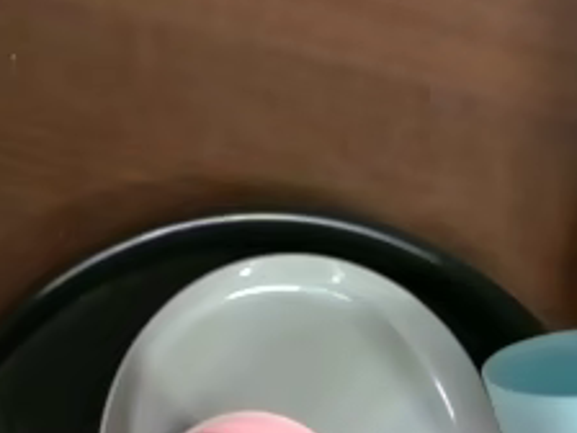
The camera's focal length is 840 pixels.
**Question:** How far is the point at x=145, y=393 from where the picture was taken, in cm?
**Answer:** 35.3 centimetres or so.

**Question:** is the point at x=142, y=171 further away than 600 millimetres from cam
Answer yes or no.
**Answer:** No.

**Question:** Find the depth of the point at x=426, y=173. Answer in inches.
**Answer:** Its depth is about 18.0 inches.

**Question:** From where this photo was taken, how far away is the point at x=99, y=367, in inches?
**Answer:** 13.8 inches from the camera.

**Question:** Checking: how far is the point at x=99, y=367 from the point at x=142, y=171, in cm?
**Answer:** They're about 9.6 centimetres apart.

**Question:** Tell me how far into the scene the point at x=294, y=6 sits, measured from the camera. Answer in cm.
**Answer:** 45.4 centimetres, roughly.

